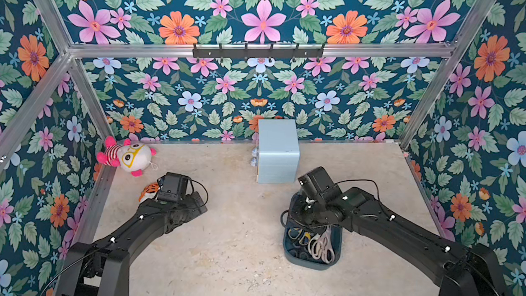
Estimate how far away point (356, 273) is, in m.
0.899
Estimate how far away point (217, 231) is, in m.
0.987
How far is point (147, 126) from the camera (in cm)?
121.3
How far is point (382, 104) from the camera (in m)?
1.137
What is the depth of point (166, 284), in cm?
88.0
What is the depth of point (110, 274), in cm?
45.7
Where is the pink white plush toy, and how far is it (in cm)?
(134, 158), 108.9 cm
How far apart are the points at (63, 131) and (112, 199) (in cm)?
27.0
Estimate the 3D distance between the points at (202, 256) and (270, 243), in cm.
21.6
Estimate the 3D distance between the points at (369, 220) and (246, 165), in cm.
64.5
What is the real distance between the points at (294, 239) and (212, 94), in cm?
58.0
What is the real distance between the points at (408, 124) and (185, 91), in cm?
85.7
